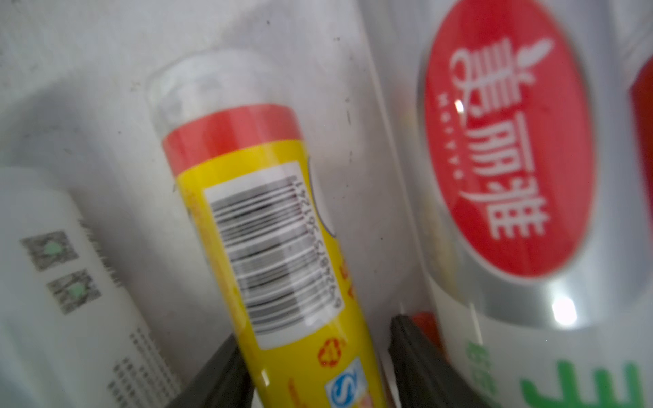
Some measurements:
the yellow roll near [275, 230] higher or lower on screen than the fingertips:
higher
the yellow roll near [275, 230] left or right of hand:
left
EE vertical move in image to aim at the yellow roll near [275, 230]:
up
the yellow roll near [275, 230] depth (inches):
2.4
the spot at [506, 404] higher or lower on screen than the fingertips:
lower
